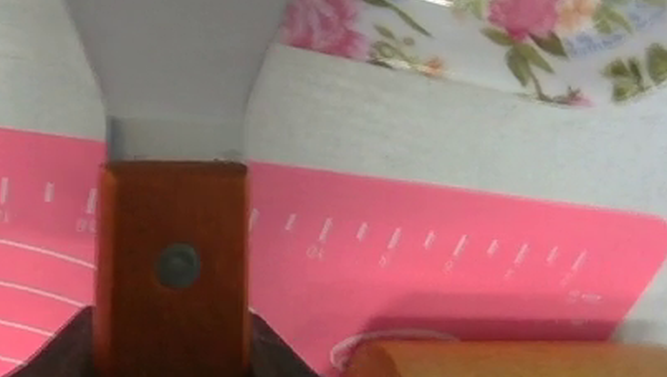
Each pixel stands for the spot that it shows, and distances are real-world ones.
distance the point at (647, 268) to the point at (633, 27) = 8.6 centimetres
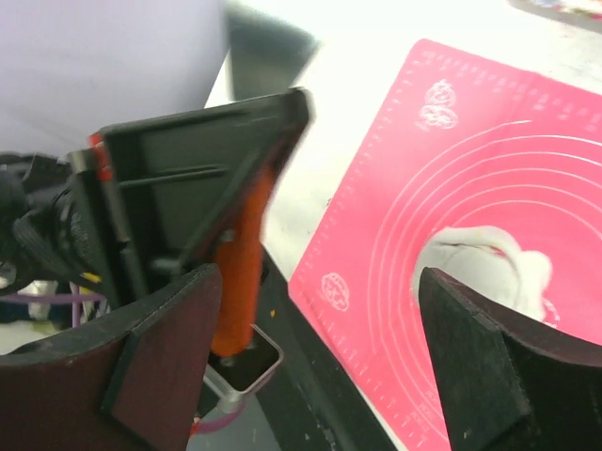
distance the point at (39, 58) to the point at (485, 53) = 59.0 centimetres
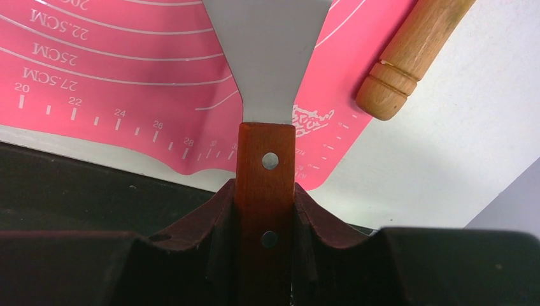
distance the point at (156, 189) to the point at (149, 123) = 4.8 centimetres
